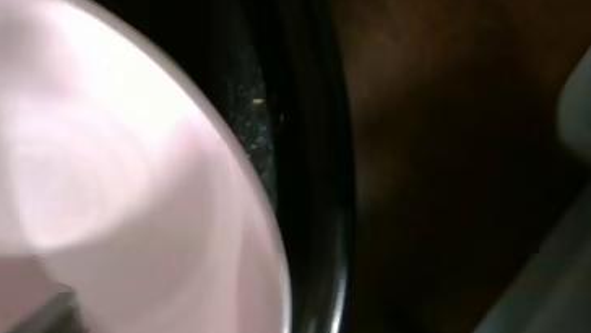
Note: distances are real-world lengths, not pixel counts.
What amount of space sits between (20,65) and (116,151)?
3.2 cm

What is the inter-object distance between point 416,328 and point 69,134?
0.307ft

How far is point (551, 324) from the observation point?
116 mm

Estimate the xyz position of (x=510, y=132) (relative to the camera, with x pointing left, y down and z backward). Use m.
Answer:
(-0.052, -0.009, -0.138)

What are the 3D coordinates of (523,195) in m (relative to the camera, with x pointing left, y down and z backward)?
(-0.057, 0.007, -0.144)

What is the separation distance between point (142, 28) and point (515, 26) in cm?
8.7

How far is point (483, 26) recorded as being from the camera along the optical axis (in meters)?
0.128

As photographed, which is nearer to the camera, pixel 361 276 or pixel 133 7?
pixel 133 7

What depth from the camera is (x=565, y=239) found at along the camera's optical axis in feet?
0.454

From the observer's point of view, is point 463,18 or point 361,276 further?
point 361,276

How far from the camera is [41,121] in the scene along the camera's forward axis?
0.126 m

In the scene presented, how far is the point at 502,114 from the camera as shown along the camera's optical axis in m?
0.136

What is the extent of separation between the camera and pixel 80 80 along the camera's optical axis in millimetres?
122

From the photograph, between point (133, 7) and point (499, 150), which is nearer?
point (133, 7)

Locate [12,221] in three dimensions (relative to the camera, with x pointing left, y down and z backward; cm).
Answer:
(7.7, 1.5, -13.5)

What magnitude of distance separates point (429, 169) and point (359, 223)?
0.074ft

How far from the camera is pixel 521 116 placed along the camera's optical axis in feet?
0.447

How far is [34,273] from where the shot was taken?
14.0 centimetres

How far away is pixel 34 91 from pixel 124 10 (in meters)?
0.032

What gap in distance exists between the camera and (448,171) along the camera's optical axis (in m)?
0.140
